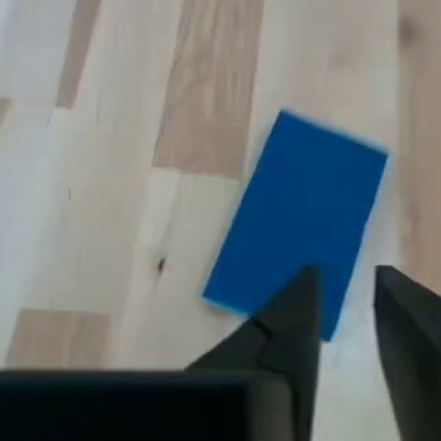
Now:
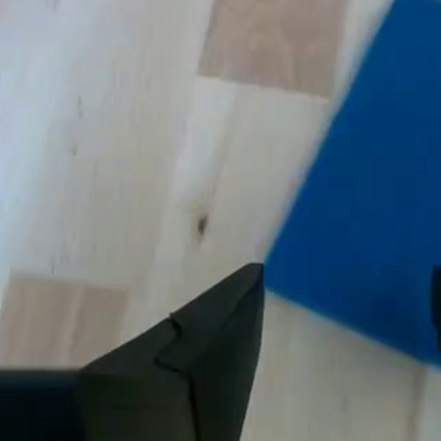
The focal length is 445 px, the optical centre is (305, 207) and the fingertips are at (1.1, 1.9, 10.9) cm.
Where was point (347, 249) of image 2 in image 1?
[259, 272]
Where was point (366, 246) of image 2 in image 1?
[270, 269]
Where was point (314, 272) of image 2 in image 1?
[239, 288]
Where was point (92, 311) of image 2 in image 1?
[84, 330]
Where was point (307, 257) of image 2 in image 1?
[234, 279]
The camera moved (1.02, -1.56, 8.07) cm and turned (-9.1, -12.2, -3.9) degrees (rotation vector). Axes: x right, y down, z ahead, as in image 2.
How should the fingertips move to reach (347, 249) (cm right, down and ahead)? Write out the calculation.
In image 1: (259, 272)
Lens distortion: small
Without the rotation = (259, 272) rotated by (9.1, 12.2, 3.9) degrees = (352, 201)
Disparity in y = 201 − 249 = -48 px
Pixels from centre = 201 − 207 = -6 px
Depth = (focal length × move down − pixels from centre × move ahead) ÷ disparity = (445 × (-1.56) − (-6) × 8.07) ÷ (-48) = (-694.2 − (-48.42)) ÷ (-48) = -645.78 ÷ (-48) = 13.5 cm
Right of the camera = (x − centre x) × depth ÷ focal length = (347 − 305) × 13.5 ÷ 445 = 1.3 cm
Down from the camera = (y − centre y) × depth ÷ focal length = (249 − 207) × 13.5 ÷ 445 = 1.3 cm
Offset = (right, down, depth) − fingertips = (1.3, 1.3, 13.5) − (1.1, 1.9, 10.9) = (0.2, -0.6, 2.6) cm
Would the fingertips close on that exact spot? no
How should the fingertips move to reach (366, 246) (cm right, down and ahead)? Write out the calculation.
In image 1: (270, 269)
Lens distortion: small
Without the rotation = (270, 269) rotated by (9.1, 12.2, 3.9) degrees = (363, 199)
Disparity in y = 199 − 246 = -47 px
Pixels from centre = 199 − 207 = -8 px
Depth = (focal length × move down − pixels from centre × move ahead) ÷ disparity = (445 × (-1.56) − (-8) × 8.07) ÷ (-47) = (-694.2 − (-64.56)) ÷ (-47) = -629.64 ÷ (-47) = 13.4 cm
Right of the camera = (x − centre x) × depth ÷ focal length = (366 − 305) × 13.4 ÷ 445 = 1.8 cm
Down from the camera = (y − centre y) × depth ÷ focal length = (246 − 207) × 13.4 ÷ 445 = 1.2 cm
Offset = (right, down, depth) − fingertips = (1.8, 1.2, 13.4) − (1.1, 1.9, 10.9) = (0.7, -0.7, 2.5) cm
Would the fingertips close on that exact spot? no
